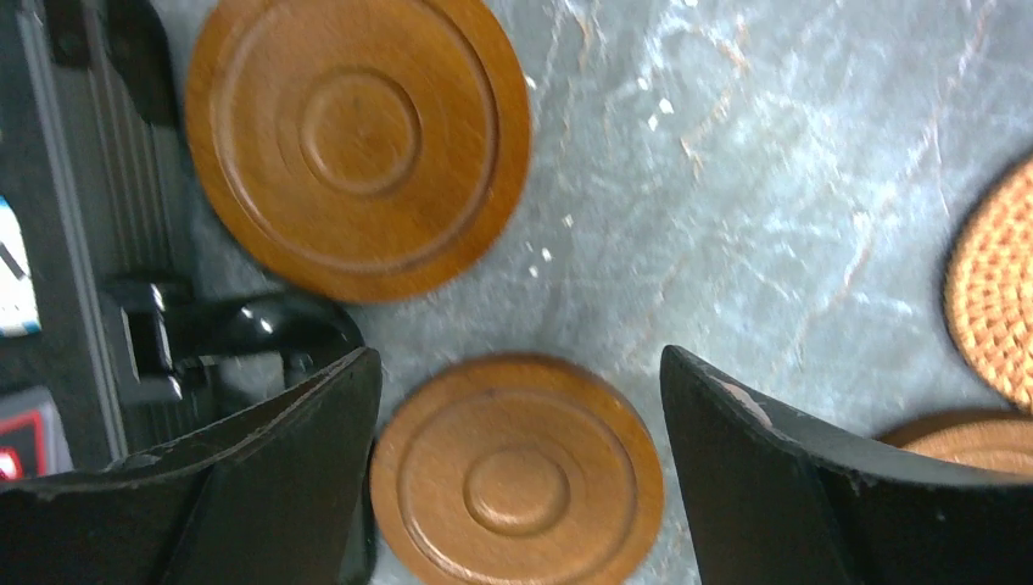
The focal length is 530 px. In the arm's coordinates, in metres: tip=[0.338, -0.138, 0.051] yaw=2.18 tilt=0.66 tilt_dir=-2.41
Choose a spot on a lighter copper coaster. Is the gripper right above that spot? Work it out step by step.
Lighter copper coaster: at (988, 295)
Going straight down, the gripper lands at: (529, 320)
Offset right in the picture ≈ 0.151 m
Offset up in the picture ≈ 0.012 m
Picture right, in the arm's axes = (cos(yaw), sin(yaw)) = (cos(2.18), sin(2.18)) = (-0.572, 0.820)
Picture up, in the arm's axes = (-sin(yaw), cos(yaw)) = (-0.820, -0.572)
Move = offset right × picture right + offset up × picture up = 0.151 × (-0.572, 0.820) + 0.012 × (-0.820, -0.572) = (-0.096, 0.117) m
Goal = tip + move = (0.338, -0.138) + (-0.096, 0.117) = (0.242, -0.021) m
Distance to move = √((-0.096)² + 0.117²) = 0.151 m
Lined up (within 0.02 m)? 0.151 ≥ 0.02, so no
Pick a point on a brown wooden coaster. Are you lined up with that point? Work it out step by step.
Brown wooden coaster: at (359, 128)
Going straight down, the gripper lands at: (529, 320)
Offset right in the picture ≈ -0.053 m
Offset up in the picture ≈ 0.065 m
Picture right, in the arm's axes = (cos(yaw), sin(yaw)) = (cos(2.18), sin(2.18)) = (-0.572, 0.820)
Picture up, in the arm's axes = (-sin(yaw), cos(yaw)) = (-0.820, -0.572)
Move = offset right × picture right + offset up × picture up = -0.053 × (-0.572, 0.820) + 0.065 × (-0.820, -0.572) = (-0.023, -0.081) m
Goal = tip + move = (0.338, -0.138) + (-0.023, -0.081) = (0.315, -0.219) m
Distance to move = √((-0.023)² + (-0.081)²) = 0.084 m
Lined up (within 0.02 m)? 0.084 ≥ 0.02, so no
